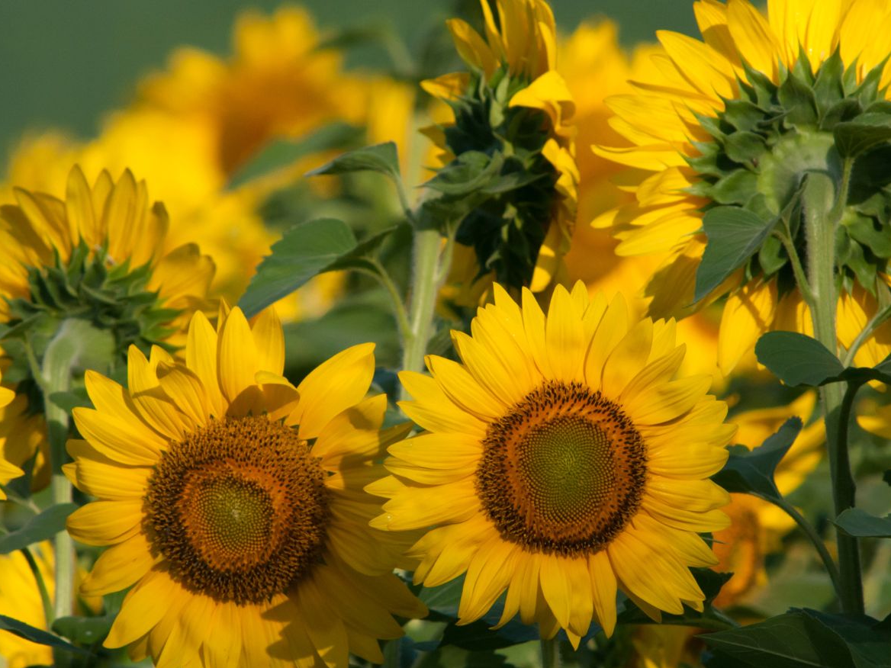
<question>How far apart, point to point, are the sunflower center disc seen at (239, 509) and the sunflower stem seen at (838, 392)?</question>
<answer>326mm</answer>
<question>Determine whether the sunflower center disc seen at (239, 509) is narrower than 48mm. Return a boolean.</question>
<answer>False</answer>
<question>Width across the sunflower stem seen at (838, 392), please.</question>
<answer>20mm</answer>
<question>What's the distance from my viewpoint to the green center of flower seen at (806, 148)?</question>
<answer>1101mm</answer>
